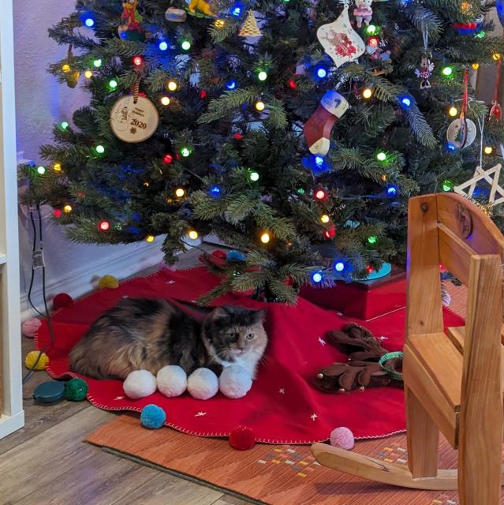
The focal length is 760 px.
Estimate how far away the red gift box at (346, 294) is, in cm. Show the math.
Edges: (300, 296), (406, 277)
True size ~ 38.1 cm
Apparent size = sqrt((406 - 300)**2 + (296 - 277)**2) = 108 px
Distance from the camera = focal length * true size / apparent size = 760 * 38.1 / 108 = 268.1 cm
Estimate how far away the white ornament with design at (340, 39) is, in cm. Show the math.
Edges: (346, 5), (337, 67)
True size ~ 16.4 cm
Apparent size = sqrt((346 - 337)**2 + (67 - 5)**2) = 63 px
Distance from the camera = focal length * true size / apparent size = 760 * 16.4 / 63 = 197.8 cm
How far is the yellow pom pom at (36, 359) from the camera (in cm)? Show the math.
Edges: (24, 360), (49, 360)
True size ~ 7.4 cm
Apparent size = 49 - 24 = 25 px
Distance from the camera = focal length * true size / apparent size = 760 * 7.4 / 25 = 225.0 cm
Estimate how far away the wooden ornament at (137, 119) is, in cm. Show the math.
Edges: (109, 119), (158, 119)
True size ~ 14.3 cm
Apparent size = 158 - 109 = 49 px
Distance from the camera = focal length * true size / apparent size = 760 * 14.3 / 49 = 221.8 cm
